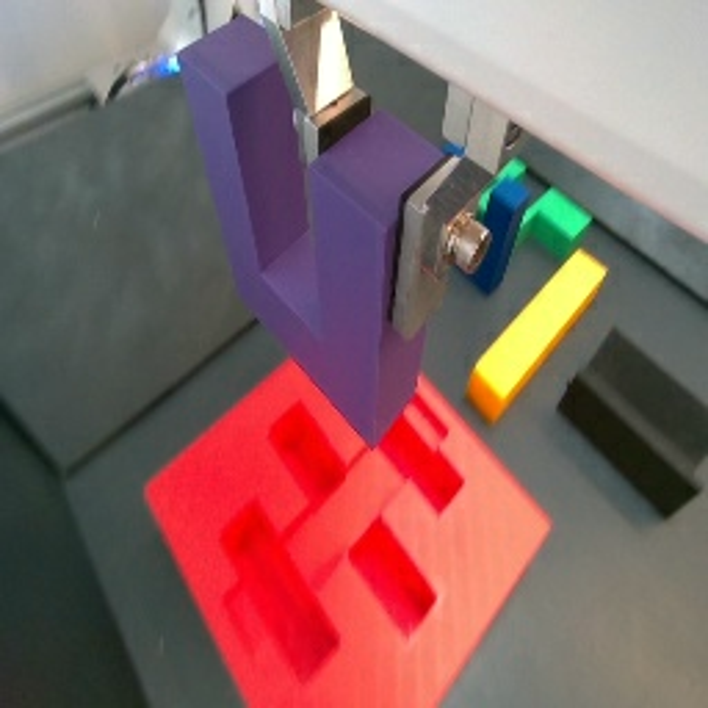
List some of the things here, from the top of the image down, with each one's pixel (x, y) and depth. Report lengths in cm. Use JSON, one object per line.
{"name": "blue block", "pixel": [507, 206], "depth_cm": 44.2}
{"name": "green block", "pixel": [554, 219], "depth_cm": 53.6}
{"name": "yellow rectangular block", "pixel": [513, 360], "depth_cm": 42.7}
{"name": "black block", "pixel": [648, 424], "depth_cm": 43.3}
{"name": "red puzzle board", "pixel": [324, 568], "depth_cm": 32.8}

